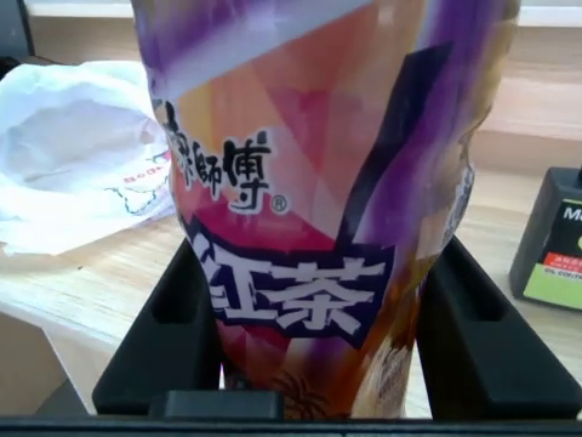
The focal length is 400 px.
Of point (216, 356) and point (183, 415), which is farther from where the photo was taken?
point (216, 356)

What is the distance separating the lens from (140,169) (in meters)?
0.523

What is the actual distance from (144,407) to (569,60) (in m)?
0.641

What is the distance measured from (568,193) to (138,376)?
282 millimetres

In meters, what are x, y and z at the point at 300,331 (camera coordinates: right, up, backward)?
(0.002, -0.022, -0.075)

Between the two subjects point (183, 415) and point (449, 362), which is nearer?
point (183, 415)

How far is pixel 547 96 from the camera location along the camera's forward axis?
1.783 feet

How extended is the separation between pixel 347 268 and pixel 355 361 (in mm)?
24

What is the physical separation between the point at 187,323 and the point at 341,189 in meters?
0.042

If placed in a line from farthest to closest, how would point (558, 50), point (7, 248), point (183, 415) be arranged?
1. point (558, 50)
2. point (7, 248)
3. point (183, 415)

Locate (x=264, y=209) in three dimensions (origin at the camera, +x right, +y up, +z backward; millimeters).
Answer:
(-4, 1, -63)

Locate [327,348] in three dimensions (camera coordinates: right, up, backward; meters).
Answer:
(0.007, -0.026, -0.077)

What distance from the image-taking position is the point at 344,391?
0.273 feet

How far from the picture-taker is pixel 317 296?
0.232 feet

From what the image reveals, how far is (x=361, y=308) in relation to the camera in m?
0.073

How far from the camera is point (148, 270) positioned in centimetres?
35.6

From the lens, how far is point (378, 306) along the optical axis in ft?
0.243

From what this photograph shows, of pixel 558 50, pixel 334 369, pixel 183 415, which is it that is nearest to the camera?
pixel 183 415

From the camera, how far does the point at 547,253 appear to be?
0.916 ft

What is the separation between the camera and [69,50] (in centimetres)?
79.8

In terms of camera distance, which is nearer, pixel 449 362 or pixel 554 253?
pixel 449 362

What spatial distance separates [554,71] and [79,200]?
2.012ft
